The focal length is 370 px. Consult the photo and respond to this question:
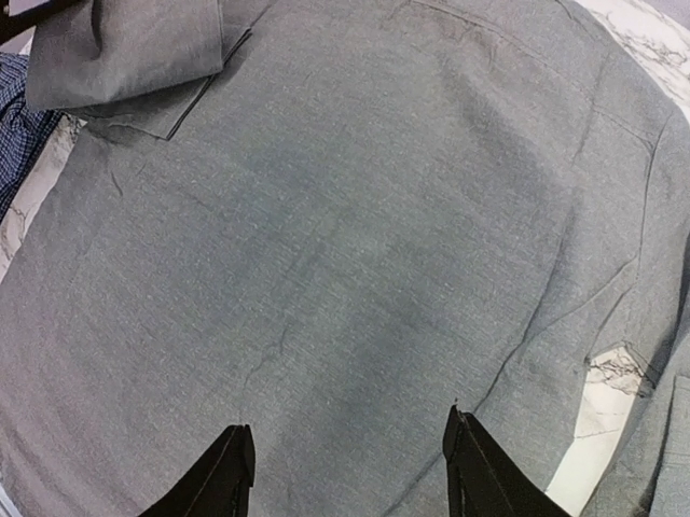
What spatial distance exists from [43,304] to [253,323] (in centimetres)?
18.6

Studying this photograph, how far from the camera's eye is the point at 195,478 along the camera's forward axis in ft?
0.21

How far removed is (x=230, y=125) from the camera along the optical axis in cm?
23.3

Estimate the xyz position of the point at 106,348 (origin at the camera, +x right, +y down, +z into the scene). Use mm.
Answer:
(-151, 61, 207)

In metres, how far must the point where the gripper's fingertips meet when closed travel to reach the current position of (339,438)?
0.09

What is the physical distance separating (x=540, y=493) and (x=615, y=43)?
1.077 feet

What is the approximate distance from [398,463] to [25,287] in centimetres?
31.1

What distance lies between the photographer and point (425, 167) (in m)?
0.21

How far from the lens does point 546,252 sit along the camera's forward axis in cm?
18.0

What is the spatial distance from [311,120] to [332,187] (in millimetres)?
51

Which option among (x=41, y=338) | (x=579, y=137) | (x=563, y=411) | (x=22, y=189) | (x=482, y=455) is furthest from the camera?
(x=22, y=189)

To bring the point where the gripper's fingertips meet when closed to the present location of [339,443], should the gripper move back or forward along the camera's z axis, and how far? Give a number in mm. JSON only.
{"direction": "forward", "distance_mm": 83}

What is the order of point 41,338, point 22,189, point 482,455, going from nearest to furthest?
1. point 482,455
2. point 41,338
3. point 22,189

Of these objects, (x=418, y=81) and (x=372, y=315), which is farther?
(x=418, y=81)

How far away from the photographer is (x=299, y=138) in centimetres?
22.3

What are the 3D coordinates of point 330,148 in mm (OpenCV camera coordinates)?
(-3, -65, 218)

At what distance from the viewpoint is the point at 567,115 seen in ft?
0.66

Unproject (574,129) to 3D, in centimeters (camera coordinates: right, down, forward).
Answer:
(15.5, -8.2, 19.9)

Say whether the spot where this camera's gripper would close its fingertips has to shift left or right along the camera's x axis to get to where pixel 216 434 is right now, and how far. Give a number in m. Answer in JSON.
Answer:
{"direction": "left", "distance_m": 0.068}

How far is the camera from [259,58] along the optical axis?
247mm

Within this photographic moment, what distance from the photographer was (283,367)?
0.623ft

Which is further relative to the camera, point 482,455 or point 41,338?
point 41,338

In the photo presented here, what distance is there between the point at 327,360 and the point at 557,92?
22.7 cm

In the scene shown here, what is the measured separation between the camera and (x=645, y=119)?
19.2 cm

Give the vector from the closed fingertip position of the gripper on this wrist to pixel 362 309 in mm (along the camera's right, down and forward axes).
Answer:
(13, -24, 98)

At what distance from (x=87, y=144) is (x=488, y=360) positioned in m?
0.34

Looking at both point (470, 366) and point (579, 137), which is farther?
point (579, 137)
